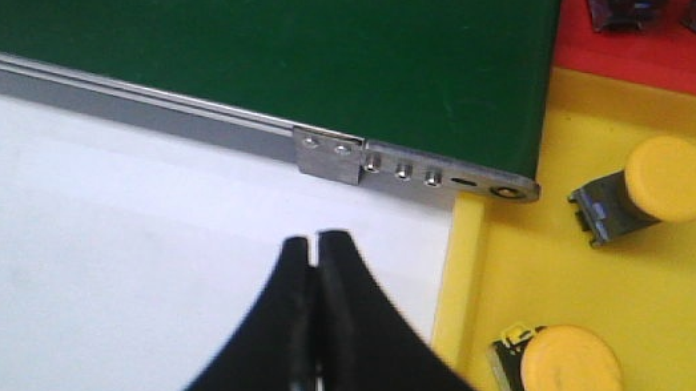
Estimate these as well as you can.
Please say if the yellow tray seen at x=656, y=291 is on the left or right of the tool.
right
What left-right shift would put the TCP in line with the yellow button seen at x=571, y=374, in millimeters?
right 96
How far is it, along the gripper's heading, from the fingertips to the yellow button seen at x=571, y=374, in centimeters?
10.4
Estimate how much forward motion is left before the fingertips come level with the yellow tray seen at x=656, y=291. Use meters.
0.184
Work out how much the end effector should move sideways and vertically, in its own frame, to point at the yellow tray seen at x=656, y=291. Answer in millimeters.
right 170 / down 134
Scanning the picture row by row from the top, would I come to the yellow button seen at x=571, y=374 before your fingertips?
no
